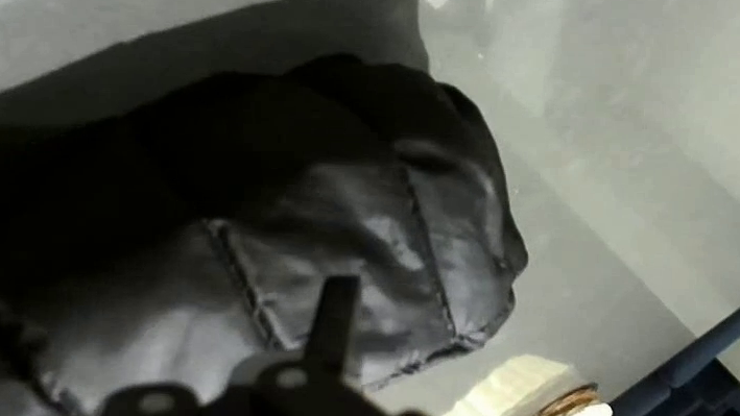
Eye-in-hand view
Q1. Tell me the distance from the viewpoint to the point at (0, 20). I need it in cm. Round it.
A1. I'd estimate 18 cm.

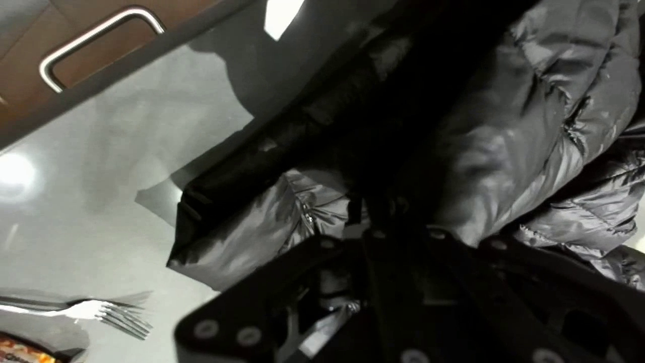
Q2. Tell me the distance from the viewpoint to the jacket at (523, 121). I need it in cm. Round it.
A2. I'd estimate 20 cm.

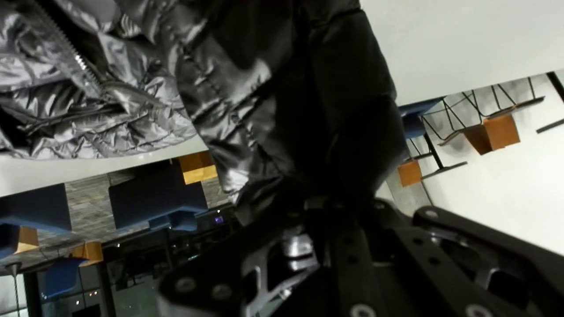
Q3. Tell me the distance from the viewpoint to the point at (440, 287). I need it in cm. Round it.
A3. I'd estimate 8 cm.

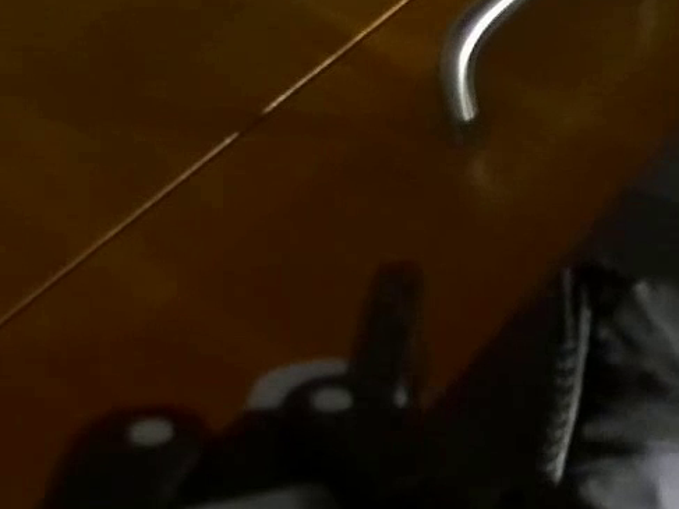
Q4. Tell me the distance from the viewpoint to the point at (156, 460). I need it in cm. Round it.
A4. I'd estimate 11 cm.

